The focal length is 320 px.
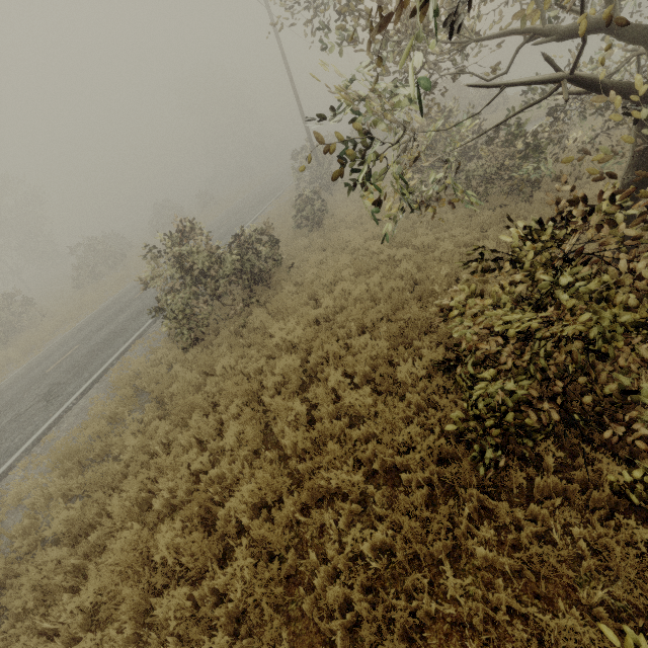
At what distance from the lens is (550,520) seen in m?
3.72

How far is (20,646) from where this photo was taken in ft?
14.8

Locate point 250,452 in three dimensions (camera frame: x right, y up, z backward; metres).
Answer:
(-1.42, -2.48, -6.29)

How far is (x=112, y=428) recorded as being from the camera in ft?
27.9

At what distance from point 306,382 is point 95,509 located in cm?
475

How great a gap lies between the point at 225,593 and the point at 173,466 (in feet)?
8.75

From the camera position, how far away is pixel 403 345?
21.8 ft

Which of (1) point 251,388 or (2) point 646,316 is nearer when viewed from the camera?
(2) point 646,316

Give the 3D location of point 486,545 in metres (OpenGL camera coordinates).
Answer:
(1.95, -2.66, -3.89)

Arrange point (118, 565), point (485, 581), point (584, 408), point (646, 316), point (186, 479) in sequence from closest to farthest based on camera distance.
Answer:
point (646, 316)
point (485, 581)
point (584, 408)
point (118, 565)
point (186, 479)

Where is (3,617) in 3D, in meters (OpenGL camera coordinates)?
(-5.33, -4.88, -5.39)

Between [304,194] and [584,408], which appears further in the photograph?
[304,194]

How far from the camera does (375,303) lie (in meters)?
9.12

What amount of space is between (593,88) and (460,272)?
14.6 ft

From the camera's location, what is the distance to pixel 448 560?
3.88 meters

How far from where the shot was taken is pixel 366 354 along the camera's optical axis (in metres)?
6.89

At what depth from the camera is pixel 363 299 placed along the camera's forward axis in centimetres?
924

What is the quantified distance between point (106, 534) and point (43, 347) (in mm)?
16414

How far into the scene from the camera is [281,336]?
9.10 metres

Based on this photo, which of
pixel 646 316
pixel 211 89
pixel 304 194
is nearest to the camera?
pixel 646 316

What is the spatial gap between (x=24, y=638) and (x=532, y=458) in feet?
24.7

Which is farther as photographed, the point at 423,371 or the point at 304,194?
the point at 304,194
